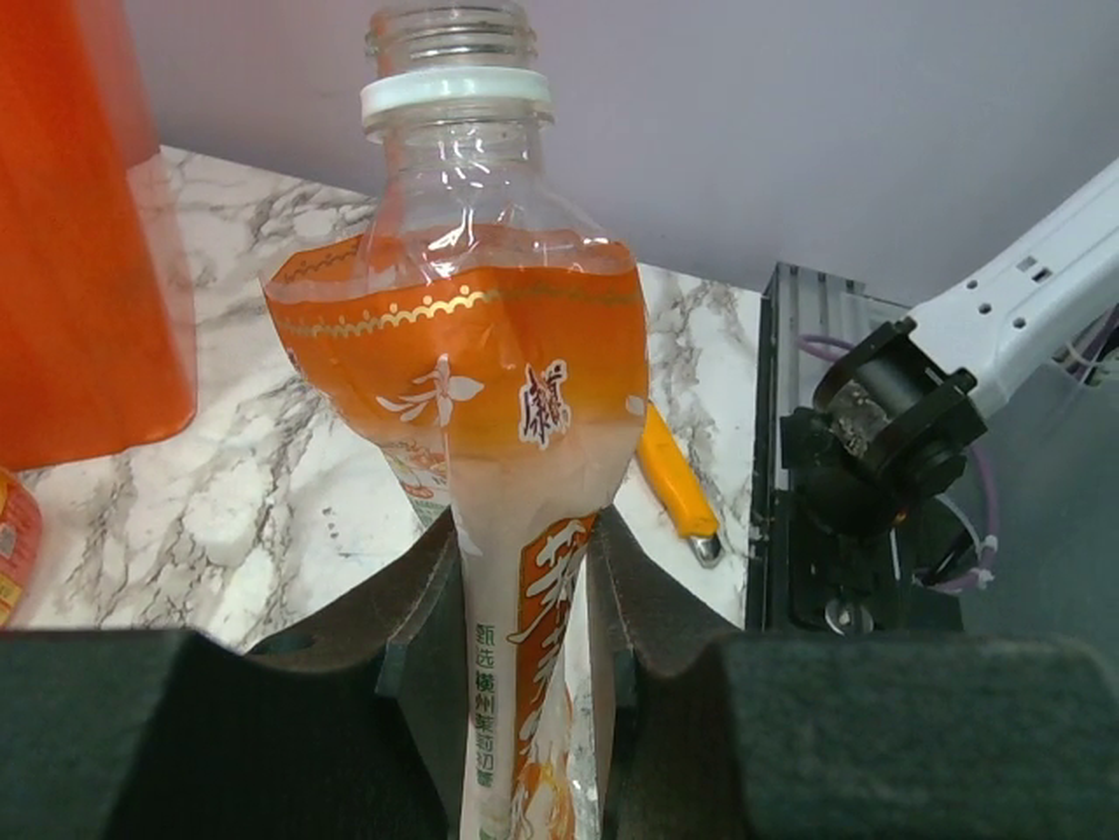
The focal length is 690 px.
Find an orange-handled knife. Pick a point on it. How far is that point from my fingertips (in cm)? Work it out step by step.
Where the fingertips would meet: pixel (534, 515), depth ≈ 14.9 cm
Orange-handled knife: pixel (667, 468), depth ≈ 48.1 cm
Forward = object depth − fingertip depth = 48.1 − 14.9 = 33.2 cm
Right of the fingertips ≈ 7.8 cm
Down from the fingertips ≈ 0.9 cm
Total distance = √(forward² + right² + down²) = √(33.2² + 7.8² + 0.9²) = 34.1 cm
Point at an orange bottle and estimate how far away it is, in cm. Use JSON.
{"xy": [95, 279], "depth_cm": 35.9}
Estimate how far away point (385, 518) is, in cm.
44.0
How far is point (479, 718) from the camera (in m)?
0.124
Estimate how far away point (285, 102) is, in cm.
68.4
